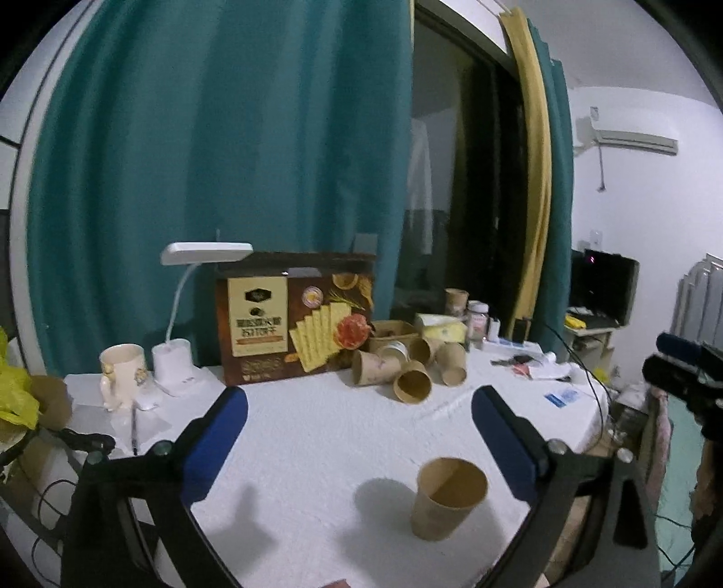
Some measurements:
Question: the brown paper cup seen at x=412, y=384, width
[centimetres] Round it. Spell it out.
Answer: Seven centimetres

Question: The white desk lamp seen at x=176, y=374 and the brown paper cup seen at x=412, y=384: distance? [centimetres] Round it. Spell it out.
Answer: Forty-six centimetres

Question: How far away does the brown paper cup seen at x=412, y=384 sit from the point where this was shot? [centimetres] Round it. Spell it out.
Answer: Fifty-two centimetres

